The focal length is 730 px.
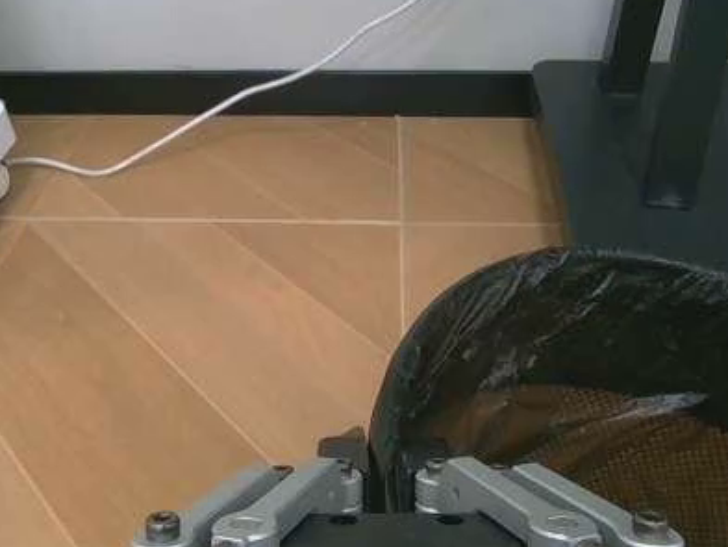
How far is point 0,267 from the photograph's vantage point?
2.366 ft

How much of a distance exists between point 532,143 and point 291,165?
295 millimetres

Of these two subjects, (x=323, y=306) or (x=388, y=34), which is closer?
(x=323, y=306)

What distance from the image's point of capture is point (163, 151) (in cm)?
89.1

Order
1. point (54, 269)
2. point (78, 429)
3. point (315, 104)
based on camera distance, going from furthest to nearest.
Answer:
point (315, 104) → point (54, 269) → point (78, 429)

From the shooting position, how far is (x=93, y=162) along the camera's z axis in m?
0.87

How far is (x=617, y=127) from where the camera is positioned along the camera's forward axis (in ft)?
2.46

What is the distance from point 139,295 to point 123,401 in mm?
131

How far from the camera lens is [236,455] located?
54.9 centimetres

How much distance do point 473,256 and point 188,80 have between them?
451 millimetres

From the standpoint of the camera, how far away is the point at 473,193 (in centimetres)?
81.7

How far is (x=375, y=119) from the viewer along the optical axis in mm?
950

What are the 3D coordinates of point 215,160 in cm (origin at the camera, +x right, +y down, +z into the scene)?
(-17.8, -13.5, 87.5)

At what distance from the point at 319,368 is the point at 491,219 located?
0.27 metres

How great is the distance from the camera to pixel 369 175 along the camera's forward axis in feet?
2.79

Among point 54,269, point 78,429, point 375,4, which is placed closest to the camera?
point 78,429

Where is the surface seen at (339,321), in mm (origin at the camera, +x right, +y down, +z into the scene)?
(-22, 44, 662)

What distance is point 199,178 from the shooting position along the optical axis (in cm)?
84.3

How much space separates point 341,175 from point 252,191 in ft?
0.34

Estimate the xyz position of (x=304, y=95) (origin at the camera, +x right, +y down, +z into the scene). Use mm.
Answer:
(-76, -228, 941)

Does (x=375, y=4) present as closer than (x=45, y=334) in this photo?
No

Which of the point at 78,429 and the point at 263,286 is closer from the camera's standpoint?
the point at 78,429

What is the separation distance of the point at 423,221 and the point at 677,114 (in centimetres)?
27.2
